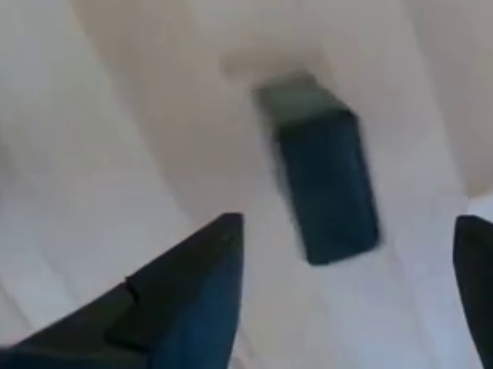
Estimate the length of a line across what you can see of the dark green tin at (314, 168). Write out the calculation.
Physical size ≈ 3.0 cm
Opposite edges: (284, 178), (364, 153)
Size in pixels = √((364 − 284)² + (178 − 153)²) = 84 px
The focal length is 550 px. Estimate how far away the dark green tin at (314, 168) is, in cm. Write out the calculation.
Depth = focal length × physical size / size in pixels = 550 × 3.0 / 84 = 19.6 cm
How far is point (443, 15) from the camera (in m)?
0.273
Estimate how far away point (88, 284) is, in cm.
27.9
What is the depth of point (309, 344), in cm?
31.2
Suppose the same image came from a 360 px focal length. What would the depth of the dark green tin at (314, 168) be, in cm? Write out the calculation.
Depth = focal length × physical size / size in pixels = 360 × 3.0 / 84 = 12.9 cm
